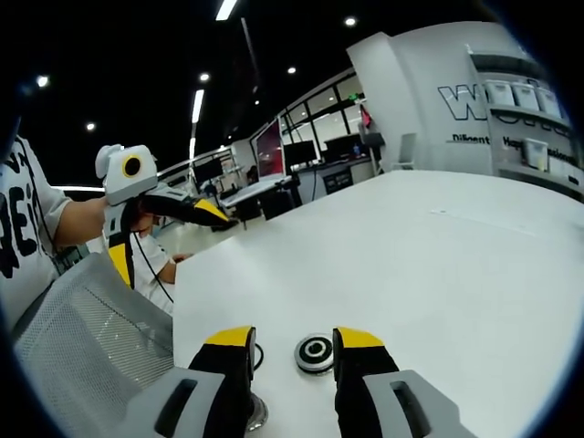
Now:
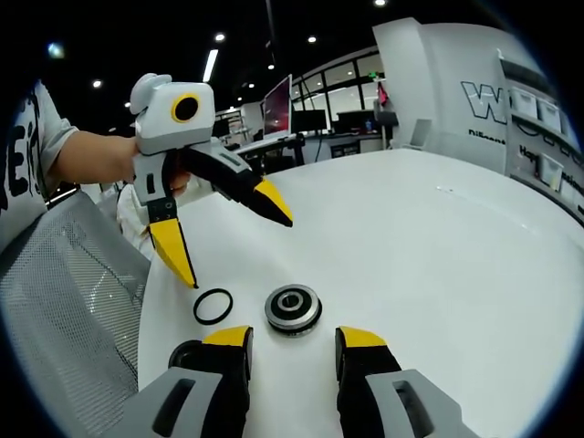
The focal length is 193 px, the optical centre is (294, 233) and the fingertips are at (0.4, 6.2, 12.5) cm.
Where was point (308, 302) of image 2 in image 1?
[329, 349]
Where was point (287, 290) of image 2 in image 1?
[312, 339]
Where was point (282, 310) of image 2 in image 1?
[308, 356]
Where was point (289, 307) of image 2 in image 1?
[314, 353]
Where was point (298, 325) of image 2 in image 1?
[321, 368]
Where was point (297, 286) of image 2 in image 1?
[320, 335]
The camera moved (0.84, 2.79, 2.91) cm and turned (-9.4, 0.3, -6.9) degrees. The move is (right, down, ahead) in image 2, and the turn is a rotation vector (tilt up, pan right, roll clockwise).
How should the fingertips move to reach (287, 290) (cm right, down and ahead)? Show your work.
Match in image 1: (312, 339)
Lens distortion: too large to triangulate
Estimated depth ≈ 15.0 cm
Right of the camera ≈ -0.5 cm
Down from the camera ≈ 4.6 cm
Offset = (right, down, depth) - fingertips = (-0.5, 4.6, 15.0) - (0.4, 6.2, 12.5) = (-0.9, -1.6, 2.5) cm
Between the fingers? no
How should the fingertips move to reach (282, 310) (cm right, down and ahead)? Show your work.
Match in image 1: (308, 356)
Lens distortion: large, but it mostly cancels out here
With the camera's turn undone = (308, 356) rotated by (9.4, -0.3, 6.9) degrees = (294, 316)
Disparity in x = 294 - 282 = 12 px
Pixels from centre = 294 - 294 = 0 px
Depth = (focal length · move right - pixels from centre · move ahead) / disparity = (193 · 0.84 - 0 · 2.91) / 12 = (162.12 - 0) / 12 = 162.12 / 12 = 13.5 cm
Right of the camera ≈ -0.9 cm
Down from the camera ≈ 5.8 cm
Offset = (right, down, depth) - fingertips = (-0.9, 5.8, 13.5) - (0.4, 6.2, 12.5) = (-1.3, -0.4, 1.0) cm
Between the fingers? maybe
